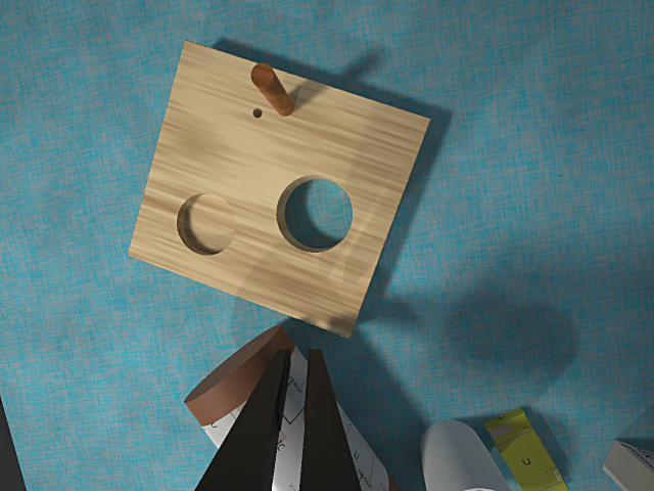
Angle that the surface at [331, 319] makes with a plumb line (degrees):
90 deg
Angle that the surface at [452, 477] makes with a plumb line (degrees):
1 deg
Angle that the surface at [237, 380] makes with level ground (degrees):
24 deg
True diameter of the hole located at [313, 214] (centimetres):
5 cm
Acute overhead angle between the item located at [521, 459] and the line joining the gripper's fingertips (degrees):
59 deg
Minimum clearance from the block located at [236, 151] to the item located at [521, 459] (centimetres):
11 cm
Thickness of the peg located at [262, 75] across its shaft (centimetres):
1 cm
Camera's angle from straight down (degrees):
8 deg
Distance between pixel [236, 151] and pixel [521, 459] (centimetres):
26 cm
